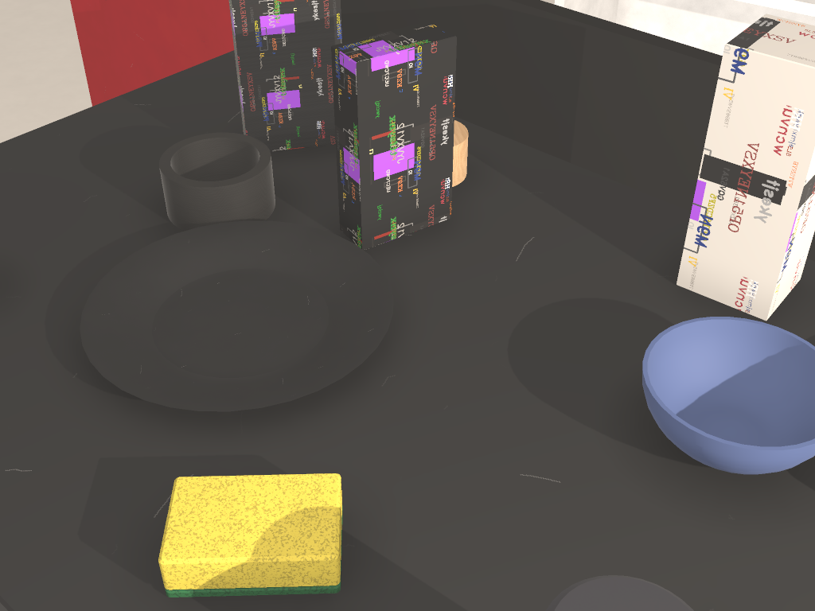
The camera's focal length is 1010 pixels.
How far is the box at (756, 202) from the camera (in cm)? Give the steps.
Physical size ≈ 21.4 cm
Endpoints: (735, 308), (793, 20)
Size in pixels = sqrt((793 - 735)^2 + (308 - 20)^2) = 294 px
Distance from the camera = focal length * physical size / size in pixels = 1010 * 21.4 / 294 = 73.5 cm
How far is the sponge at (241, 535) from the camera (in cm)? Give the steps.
Physical size ≈ 9.9 cm
Endpoints: (163, 537), (342, 533)
Size in pixels = sqrt((342 - 163)^2 + (537 - 533)^2) = 179 px
Distance from the camera = focal length * physical size / size in pixels = 1010 * 9.9 / 179 = 55.9 cm
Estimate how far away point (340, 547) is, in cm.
57.7
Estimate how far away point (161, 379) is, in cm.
69.9
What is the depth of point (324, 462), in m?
0.653
